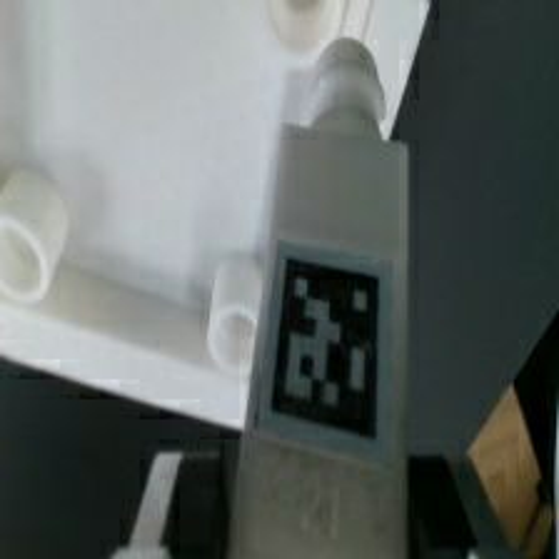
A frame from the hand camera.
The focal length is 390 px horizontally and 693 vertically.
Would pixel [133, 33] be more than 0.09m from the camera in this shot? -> yes
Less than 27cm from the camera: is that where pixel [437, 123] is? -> yes
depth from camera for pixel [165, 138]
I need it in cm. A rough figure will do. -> 20cm
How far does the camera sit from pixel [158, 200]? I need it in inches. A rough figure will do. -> 9in
